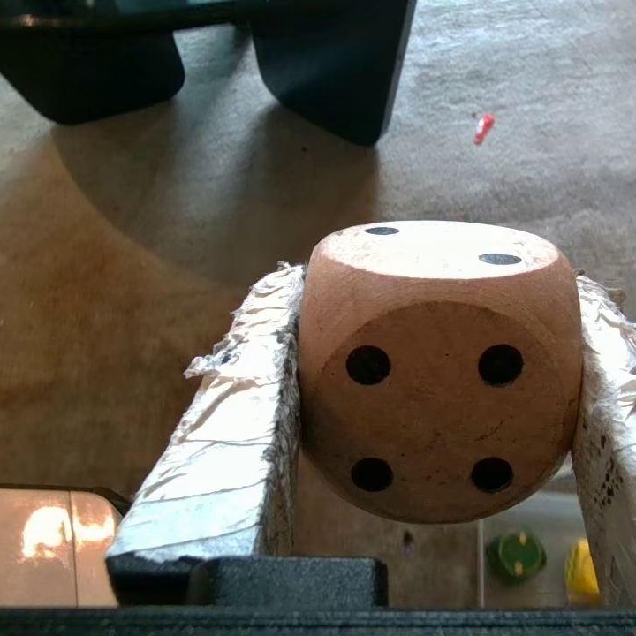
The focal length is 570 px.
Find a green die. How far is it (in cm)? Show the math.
Location: (517, 555)
Endpoints: (491, 567), (542, 546)
Size in the image = sqrt((542 - 491)^2 + (567 - 546)^2) = 55 px
Real size ≈ 5.9 cm
Depth = focal length * real size / size in the image = 570 * 5.9 / 55 = 61.1 cm
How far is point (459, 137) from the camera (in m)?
0.949
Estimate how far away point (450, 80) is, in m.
1.012
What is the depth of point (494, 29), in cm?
108.0
